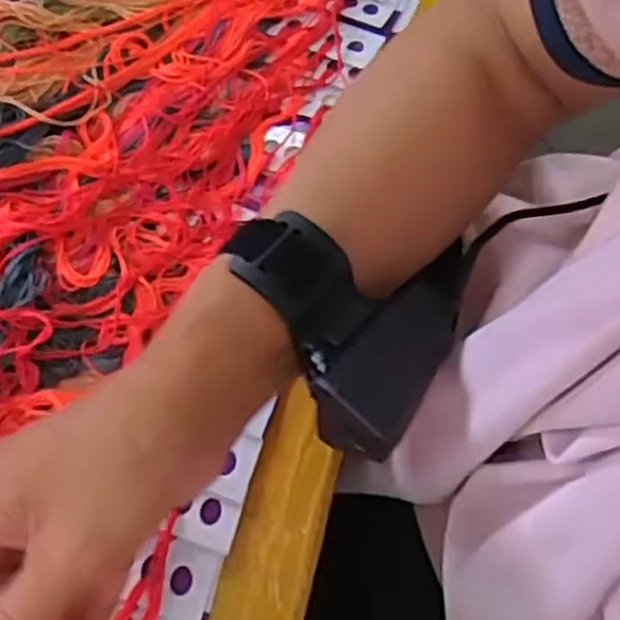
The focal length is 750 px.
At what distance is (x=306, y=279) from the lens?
0.281 metres

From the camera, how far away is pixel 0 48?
15.76 inches

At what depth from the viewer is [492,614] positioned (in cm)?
33.1

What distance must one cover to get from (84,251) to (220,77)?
133 mm

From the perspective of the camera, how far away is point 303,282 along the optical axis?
0.920 ft

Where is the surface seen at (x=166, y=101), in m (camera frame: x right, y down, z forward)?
(-0.083, -0.121, 0.411)

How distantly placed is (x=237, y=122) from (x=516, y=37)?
16.0cm

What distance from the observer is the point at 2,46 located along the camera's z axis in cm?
40.0

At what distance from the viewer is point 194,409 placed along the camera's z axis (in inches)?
10.29

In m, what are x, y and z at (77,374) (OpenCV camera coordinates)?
(-0.114, 0.031, 0.355)

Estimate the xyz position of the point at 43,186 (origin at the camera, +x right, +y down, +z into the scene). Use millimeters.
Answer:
(-143, -66, 378)

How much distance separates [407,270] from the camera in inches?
13.24

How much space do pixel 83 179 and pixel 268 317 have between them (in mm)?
167

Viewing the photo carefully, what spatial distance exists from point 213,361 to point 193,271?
11.6 centimetres

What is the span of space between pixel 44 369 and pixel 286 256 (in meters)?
0.146

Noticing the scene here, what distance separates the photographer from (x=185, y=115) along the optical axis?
406 millimetres

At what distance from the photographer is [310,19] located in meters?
0.444
